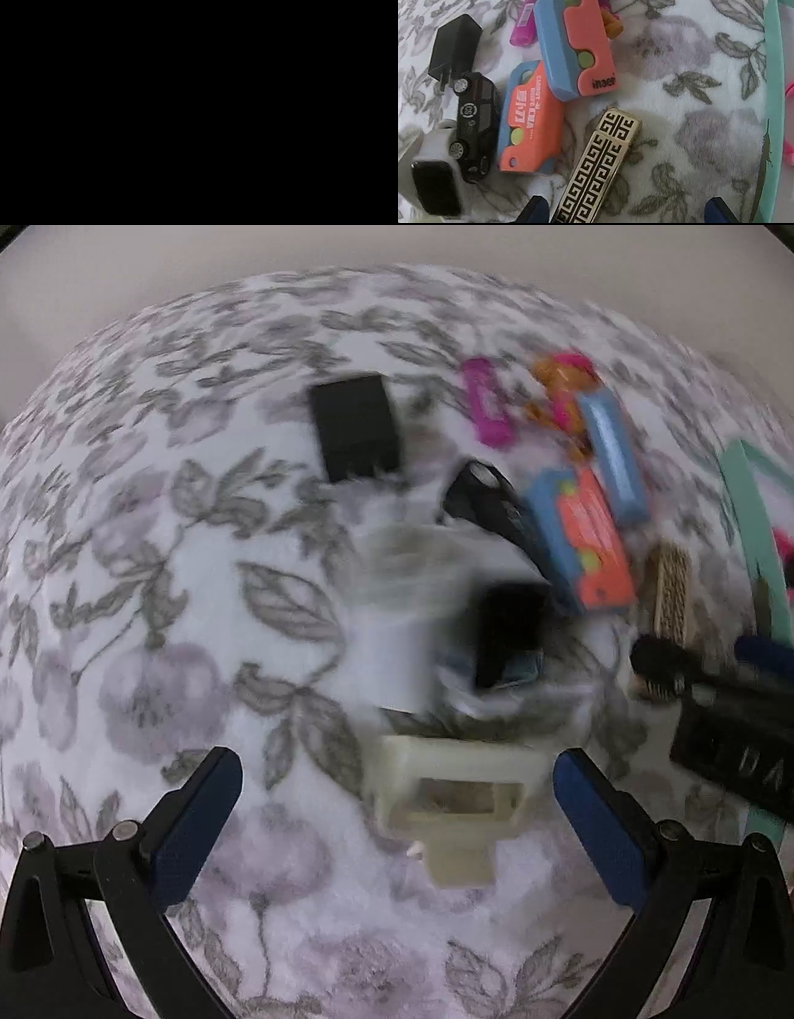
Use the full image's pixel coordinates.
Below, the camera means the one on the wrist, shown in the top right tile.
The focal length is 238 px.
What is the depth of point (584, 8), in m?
0.121
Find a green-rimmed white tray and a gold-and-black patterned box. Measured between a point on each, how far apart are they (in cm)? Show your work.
Green-rimmed white tray: pixel (775, 79), depth ≈ 11.4 cm
Gold-and-black patterned box: pixel (596, 180), depth ≈ 11.7 cm
Offset across the image ≈ 11.4 cm
Depth offset = 11.7 - 11.4 = 0.3 cm
Distance = √(offset across the image² + depth offset²) = √(11.4² + 0.3²) = 11.4 cm
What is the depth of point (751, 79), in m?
0.137
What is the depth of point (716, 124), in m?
0.132
